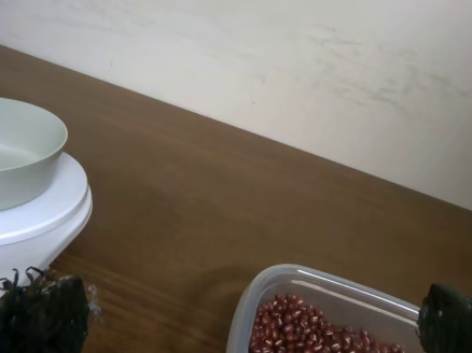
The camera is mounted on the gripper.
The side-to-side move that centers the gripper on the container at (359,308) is 73 millimetres to the right.
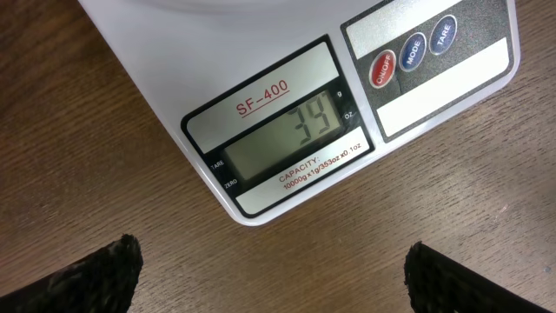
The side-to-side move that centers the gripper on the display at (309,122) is 14 millimetres to the right.
